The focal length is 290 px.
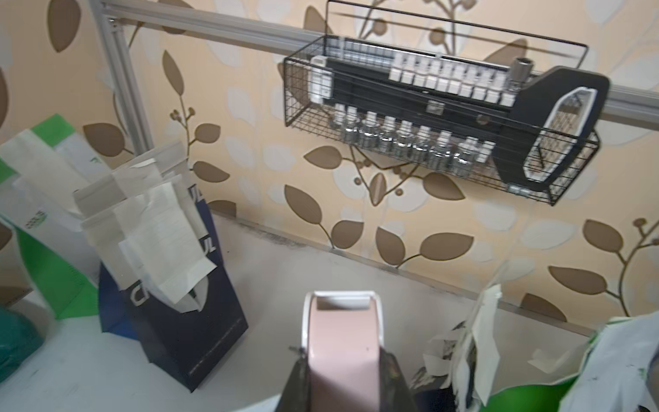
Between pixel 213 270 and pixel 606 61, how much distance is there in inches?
25.43

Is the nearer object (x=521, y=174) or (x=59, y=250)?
(x=521, y=174)

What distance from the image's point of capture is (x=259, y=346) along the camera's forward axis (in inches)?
20.29

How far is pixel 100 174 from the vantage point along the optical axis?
548 mm

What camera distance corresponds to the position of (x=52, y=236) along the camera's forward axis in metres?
0.469

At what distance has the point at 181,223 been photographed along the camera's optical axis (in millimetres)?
411

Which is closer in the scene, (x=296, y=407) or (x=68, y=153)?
(x=296, y=407)

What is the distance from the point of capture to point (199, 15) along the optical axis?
552mm

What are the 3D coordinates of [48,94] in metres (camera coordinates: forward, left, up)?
(0.564, 0.521, 0.193)

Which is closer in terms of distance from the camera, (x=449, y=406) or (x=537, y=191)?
(x=449, y=406)

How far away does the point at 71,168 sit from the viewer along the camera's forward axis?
504 millimetres

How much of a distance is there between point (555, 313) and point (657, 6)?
527mm

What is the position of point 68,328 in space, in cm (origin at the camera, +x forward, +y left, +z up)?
(51.7, 44.7, -19.7)

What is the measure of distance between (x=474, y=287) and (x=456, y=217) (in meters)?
0.178

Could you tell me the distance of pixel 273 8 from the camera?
512 millimetres

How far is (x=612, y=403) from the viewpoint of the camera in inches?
12.39

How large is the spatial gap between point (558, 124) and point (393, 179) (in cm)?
28.8

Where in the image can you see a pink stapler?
(342,315)
